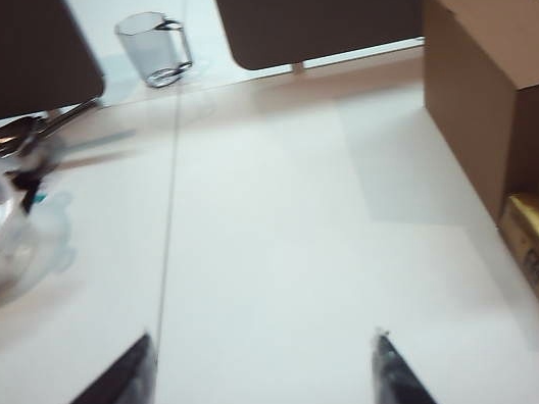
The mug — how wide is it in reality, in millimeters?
Maybe 102 millimeters.
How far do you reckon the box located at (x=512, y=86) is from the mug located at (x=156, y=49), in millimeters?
Roughly 571 millimeters in a straight line.
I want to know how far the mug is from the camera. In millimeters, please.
It's roughly 754 millimeters from the lens.
